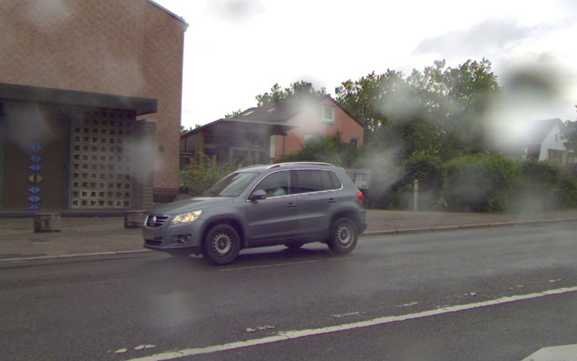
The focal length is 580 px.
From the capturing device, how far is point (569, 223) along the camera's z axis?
52.7 ft

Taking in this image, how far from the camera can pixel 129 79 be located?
24.3 m

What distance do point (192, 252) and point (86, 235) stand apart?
11.4ft

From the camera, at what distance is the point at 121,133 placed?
20.4m

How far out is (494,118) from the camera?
46.2 meters

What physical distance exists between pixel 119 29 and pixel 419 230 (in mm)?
15831

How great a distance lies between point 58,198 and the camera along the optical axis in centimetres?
1934

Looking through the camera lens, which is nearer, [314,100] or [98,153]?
[98,153]

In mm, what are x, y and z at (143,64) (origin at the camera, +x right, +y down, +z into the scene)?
(-6934, -5333, 27226)

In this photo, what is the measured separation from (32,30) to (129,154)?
6.49 metres

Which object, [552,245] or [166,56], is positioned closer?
[552,245]

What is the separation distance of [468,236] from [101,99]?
12.4 meters

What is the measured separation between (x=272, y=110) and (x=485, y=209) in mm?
35915

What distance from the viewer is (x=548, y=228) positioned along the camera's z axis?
1453cm

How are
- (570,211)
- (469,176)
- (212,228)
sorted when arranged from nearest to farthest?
(212,228) → (570,211) → (469,176)

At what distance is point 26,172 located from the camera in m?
18.8

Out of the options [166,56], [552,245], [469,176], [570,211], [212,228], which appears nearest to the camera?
[212,228]

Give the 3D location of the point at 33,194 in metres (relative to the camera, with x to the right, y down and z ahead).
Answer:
(-8.51, 0.44, 18.93)

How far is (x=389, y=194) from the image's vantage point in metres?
25.1

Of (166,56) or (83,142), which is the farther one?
(166,56)

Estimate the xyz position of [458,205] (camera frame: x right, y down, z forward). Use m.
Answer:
(6.34, 0.86, 21.93)

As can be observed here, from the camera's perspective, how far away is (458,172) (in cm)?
2246

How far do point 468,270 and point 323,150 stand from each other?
2131 cm
